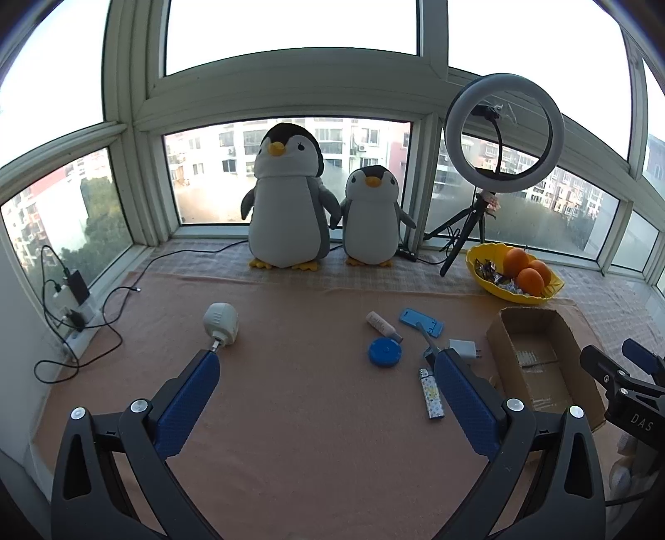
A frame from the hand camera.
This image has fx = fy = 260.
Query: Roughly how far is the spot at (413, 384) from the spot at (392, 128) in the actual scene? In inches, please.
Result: 19.8 in.
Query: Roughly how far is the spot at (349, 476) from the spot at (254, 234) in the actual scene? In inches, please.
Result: 18.2 in.
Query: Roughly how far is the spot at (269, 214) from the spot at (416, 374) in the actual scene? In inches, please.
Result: 15.2 in.
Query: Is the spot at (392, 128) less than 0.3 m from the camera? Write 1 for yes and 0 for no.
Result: 0
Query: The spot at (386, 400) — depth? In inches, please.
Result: 12.1 in.
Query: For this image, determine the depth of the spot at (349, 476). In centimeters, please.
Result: 22.4 cm.
